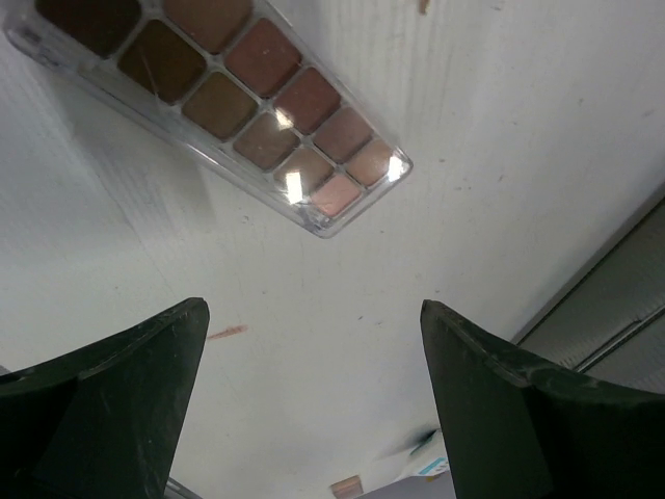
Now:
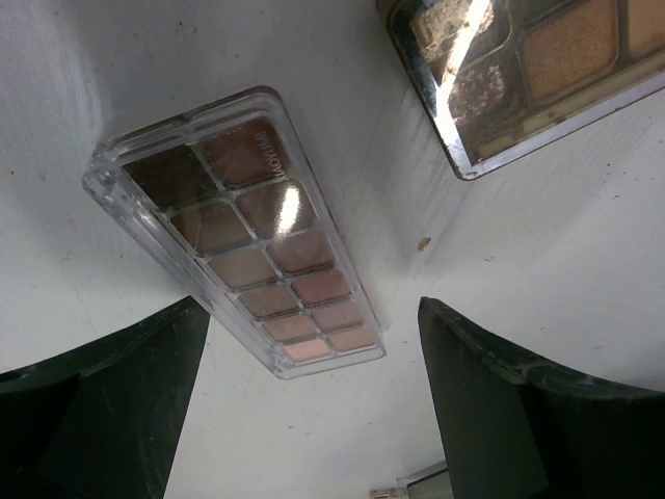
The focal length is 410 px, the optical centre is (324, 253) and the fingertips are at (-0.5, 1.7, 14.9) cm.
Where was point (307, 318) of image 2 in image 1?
[314, 151]
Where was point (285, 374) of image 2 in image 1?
[326, 232]
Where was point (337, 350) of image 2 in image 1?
[365, 186]
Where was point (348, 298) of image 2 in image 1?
[341, 105]
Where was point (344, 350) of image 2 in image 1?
[372, 183]
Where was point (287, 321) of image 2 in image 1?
[296, 162]
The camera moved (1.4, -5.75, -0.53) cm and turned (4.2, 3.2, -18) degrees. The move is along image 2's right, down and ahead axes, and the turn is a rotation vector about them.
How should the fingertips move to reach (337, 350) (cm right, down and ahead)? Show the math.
Match in image 1: (365, 186)
Lens distortion: small
Corrected for the turn = (365, 186) rotated by (-4.2, -3.2, 18) degrees = (356, 228)
Shift in y = 228 − 350 = -122 px
Pixels from centre = 228 − 253 = -25 px
Depth = (focal length × move down − pixels from centre × move ahead) / shift = (410 × (-5.75) − (-25) × (-0.53)) / (-122) = (-2357.5 − 13.25) / (-122) = -2370.75 / (-122) = 19.4 cm
Right of the camera = (x − centre x) × depth / focal length = (337 − 324) × 19.4 / 410 = 0.6 cm
Down from the camera = (y − centre y) × depth / focal length = (350 − 253) × 19.4 / 410 = 4.6 cm
Offset = (right, down, depth) − fingertips = (0.6, 4.6, 19.4) − (-0.5, 1.7, 14.9) = (1.1, 2.9, 4.5) cm
Is that point where the fingertips would close? no
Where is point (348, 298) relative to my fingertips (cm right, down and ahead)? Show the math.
Match in image 1: (341, 105)
Lens distortion: small
Corrected for the turn = (341, 105) rotated by (-4.2, -3.2, 18) degrees = (357, 147)
Shift in y = 147 − 298 = -151 px
Pixels from centre = 147 − 253 = -106 px
Depth = (focal length × move down − pixels from centre × move ahead) / shift = (410 × (-5.75) − (-106) × (-0.53)) / (-151) = (-2357.5 − 56.18) / (-151) = -2413.68 / (-151) = 16.0 cm
Right of the camera = (x − centre x) × depth / focal length = (348 − 324) × 16.0 / 410 = 0.9 cm
Down from the camera = (y − centre y) × depth / focal length = (298 − 253) × 16.0 / 410 = 1.8 cm
Offset = (right, down, depth) − fingertips = (0.9, 1.8, 16.0) − (-0.5, 1.7, 14.9) = (1.4, 0.1, 1.1) cm
Is that point where the fingertips would close? maybe
